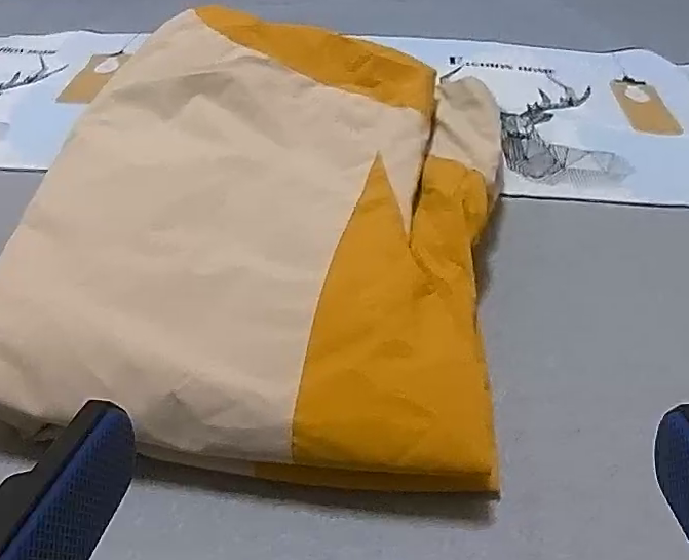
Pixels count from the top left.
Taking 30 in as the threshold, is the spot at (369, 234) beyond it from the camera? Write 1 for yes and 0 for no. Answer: 0
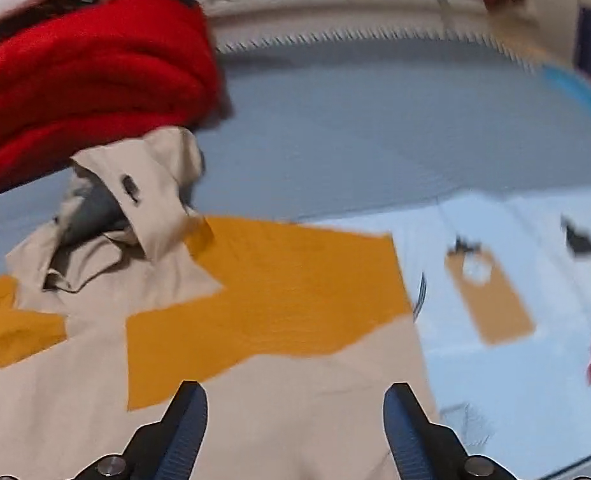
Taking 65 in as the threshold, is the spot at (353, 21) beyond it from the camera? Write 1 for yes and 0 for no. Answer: 0
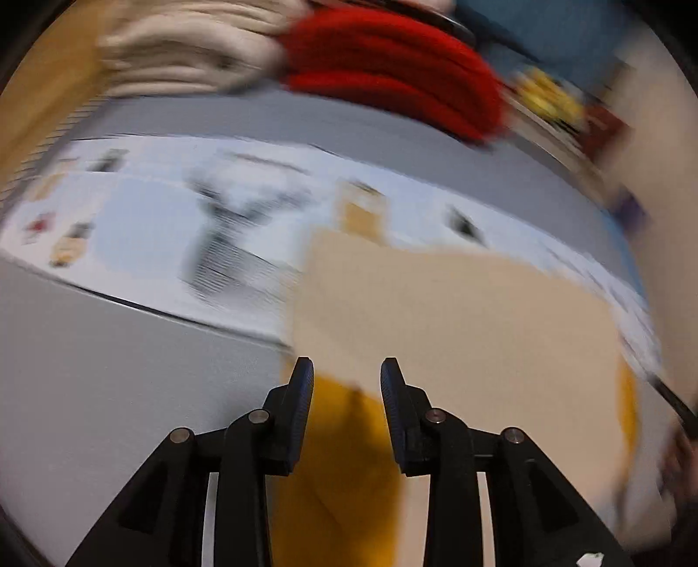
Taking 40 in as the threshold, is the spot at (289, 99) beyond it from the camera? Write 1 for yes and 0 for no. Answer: 0
